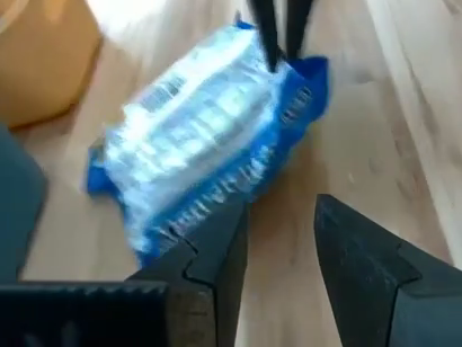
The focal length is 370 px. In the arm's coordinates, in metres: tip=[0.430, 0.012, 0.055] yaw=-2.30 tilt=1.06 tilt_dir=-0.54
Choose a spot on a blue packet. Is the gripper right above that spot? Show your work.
Blue packet: at (194, 154)
Where the gripper would land: (323, 280)
Offset right in the image ≈ -0.045 m
Offset up in the image ≈ 0.046 m
Image right, in the arm's axes = (cos(yaw), sin(yaw)) = (cos(-2.30), sin(-2.30)) = (-0.666, -0.746)
Image up, in the arm's axes = (-sin(yaw), cos(yaw)) = (0.746, -0.666)
Move = offset right × image right + offset up × image up = -0.045 × (-0.666, -0.746) + 0.046 × (0.746, -0.666) = (0.064, 0.003) m
Goal = tip + move = (0.430, 0.012) + (0.064, 0.003) = (0.494, 0.015) m
Distance to move = √(0.064² + 0.003²) = 0.064 m
Lined up (within 0.02 m)? 0.064 ≥ 0.02, so no
